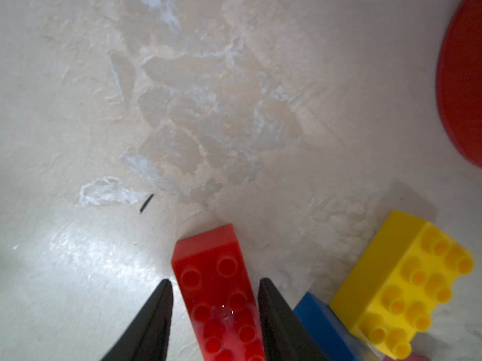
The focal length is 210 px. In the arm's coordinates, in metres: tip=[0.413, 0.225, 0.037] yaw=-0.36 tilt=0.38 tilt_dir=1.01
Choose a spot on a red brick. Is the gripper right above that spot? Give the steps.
Red brick: at (218, 296)
Spot straight below the gripper: (217, 293)
Error right in the picture ≈ 0.000 m
Error up in the picture ≈ 0.002 m
Picture right, in the arm's axes = (cos(yaw), sin(yaw)) = (cos(-0.36), sin(-0.36)) = (0.936, -0.352)
Picture up, in the arm's axes = (-sin(yaw), cos(yaw)) = (0.352, 0.936)
Move = error right × picture right + error up × picture up = 0.000 × (0.936, -0.352) + 0.002 × (0.352, 0.936) = (0.001, 0.002) m
New position = tip + move = (0.413, 0.225) + (0.001, 0.002) = (0.414, 0.227) m
Distance to move = √(0.001² + 0.002²) = 0.002 m
Lined up (within 0.02 m)? 0.002 < 0.02, so yes
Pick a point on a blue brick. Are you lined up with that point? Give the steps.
Blue brick: at (315, 321)
Spot straight below the gripper: (217, 293)
Error right in the picture ≈ 0.051 m
Error up in the picture ≈ -0.019 m
Picture right, in the arm's axes = (cos(yaw), sin(yaw)) = (cos(-0.36), sin(-0.36)) = (0.936, -0.352)
Picture up, in the arm's axes = (-sin(yaw), cos(yaw)) = (0.352, 0.936)
Move = error right × picture right + error up × picture up = 0.051 × (0.936, -0.352) + (-0.019) × (0.352, 0.936) = (0.041, -0.036) m
New position = tip + move = (0.413, 0.225) + (0.041, -0.036) = (0.454, 0.189) m
Distance to move = √(0.041² + (-0.036)²) = 0.055 m
Lined up (within 0.02 m)? 0.055 ≥ 0.02, so no
